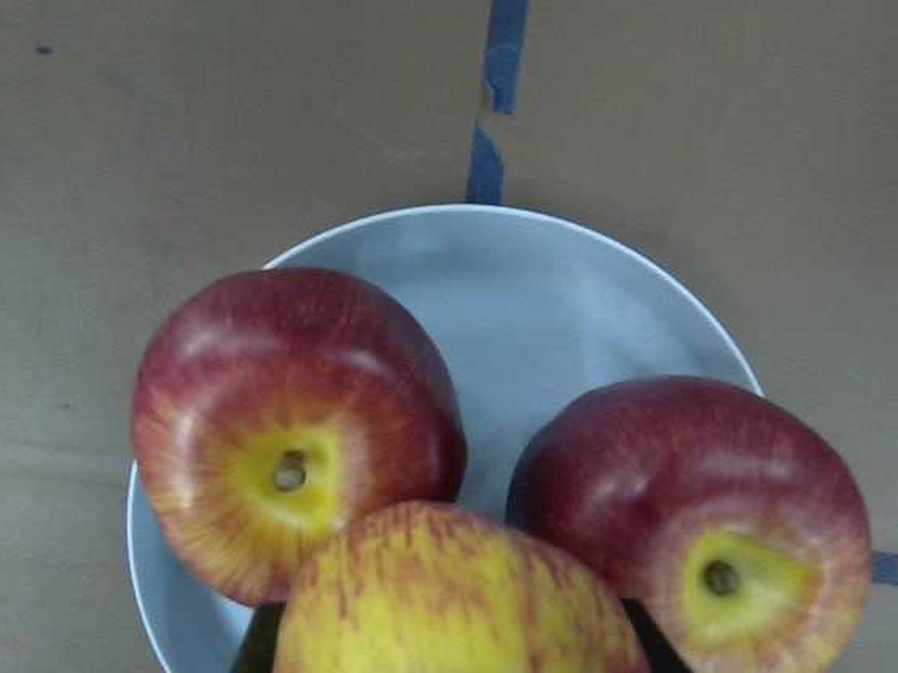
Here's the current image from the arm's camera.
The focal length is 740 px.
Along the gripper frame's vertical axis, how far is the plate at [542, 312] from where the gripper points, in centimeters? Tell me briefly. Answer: It's 6.9 centimeters up in the gripper's frame.
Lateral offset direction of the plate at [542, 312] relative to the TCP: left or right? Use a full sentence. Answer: Horizontally, the plate at [542, 312] is offset from the gripper to the right.
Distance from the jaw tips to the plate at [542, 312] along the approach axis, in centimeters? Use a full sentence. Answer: Ignoring sideways offset, the plate at [542, 312] is ahead of the fingertips along the gripper's pointing direction by 5.2 centimeters.
